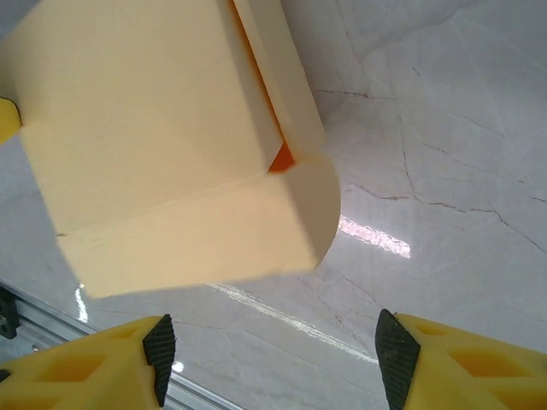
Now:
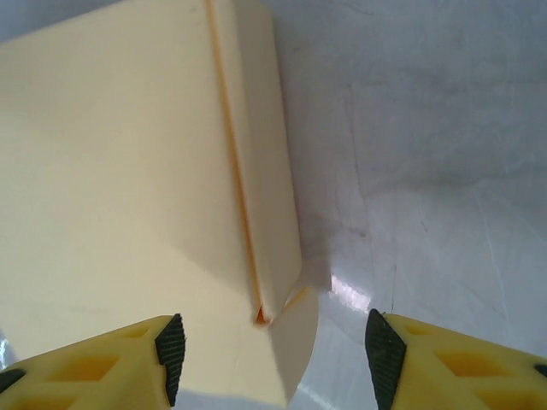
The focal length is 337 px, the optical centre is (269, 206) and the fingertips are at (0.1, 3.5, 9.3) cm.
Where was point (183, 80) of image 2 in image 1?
out of view
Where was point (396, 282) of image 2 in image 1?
[402, 131]
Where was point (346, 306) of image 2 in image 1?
[365, 167]
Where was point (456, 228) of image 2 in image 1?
[444, 64]
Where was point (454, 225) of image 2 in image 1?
[442, 61]
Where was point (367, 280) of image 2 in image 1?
[378, 138]
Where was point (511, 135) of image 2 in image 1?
out of view
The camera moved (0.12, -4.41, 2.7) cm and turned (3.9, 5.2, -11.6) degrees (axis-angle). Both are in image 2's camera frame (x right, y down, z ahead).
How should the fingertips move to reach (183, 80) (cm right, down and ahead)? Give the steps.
Same point in image 1: out of view, so can't triangulate
Depth by eye: about 9.4 cm
Right of the camera = (x - centre x) * depth / focal length = (183 - 269) * 9.4 / 337 = -2.4 cm
Down from the camera = (y - centre y) * depth / focal length = (80 - 206) * 9.4 / 337 = -3.5 cm
From the fingertips = (right, down, depth) - fingertips = (-2.4, -3.5, 9.4) - (0.1, 3.5, 9.3) = (-2.5, -7.0, 0.1) cm
Between the fingers? no
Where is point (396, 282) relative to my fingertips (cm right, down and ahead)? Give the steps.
Same point in image 1: (402, 131)
Lens distortion: small
Corrected for the turn = (402, 131) rotated by (-3.9, -5.2, 11.6) degrees = (376, 181)
Disparity in y = 181 - 282 = -101 px
Pixels from centre = 181 - 206 = -25 px
Depth = (focal length * move down - pixels from centre * move ahead) / disparity = (337 * (-4.41) - (-25) * 2.7) / (-101) = (-1486.17 - (-67.5)) / (-101) = -1418.67 / (-101) = 14.0 cm
Right of the camera = (x - centre x) * depth / focal length = (396 - 269) * 14.0 / 337 = 5.3 cm
Down from the camera = (y - centre y) * depth / focal length = (282 - 206) * 14.0 / 337 = 3.2 cm
From the fingertips = (right, down, depth) - fingertips = (5.3, 3.2, 14.0) - (0.1, 3.5, 9.3) = (5.2, -0.3, 4.7) cm
Between the fingers? no
